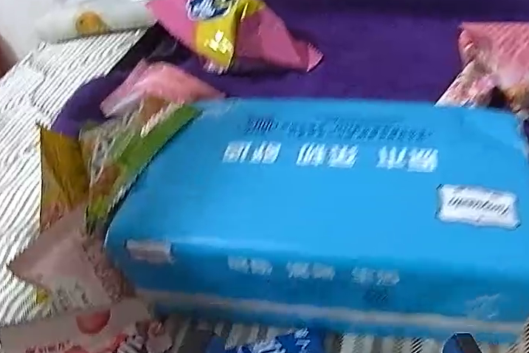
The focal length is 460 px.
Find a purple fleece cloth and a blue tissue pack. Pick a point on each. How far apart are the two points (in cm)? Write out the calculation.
Purple fleece cloth: pixel (386, 38), depth ≈ 32.9 cm
Blue tissue pack: pixel (336, 214), depth ≈ 14.5 cm
Gap across the image ≈ 14.7 cm
Depth gap = 32.9 - 14.5 = 18.4 cm
Total distance = √(gap across the image² + depth gap²) = √(14.7² + 18.4²) = 23.6 cm
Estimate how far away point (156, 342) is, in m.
0.17
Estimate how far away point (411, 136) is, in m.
0.17
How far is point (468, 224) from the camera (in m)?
0.14
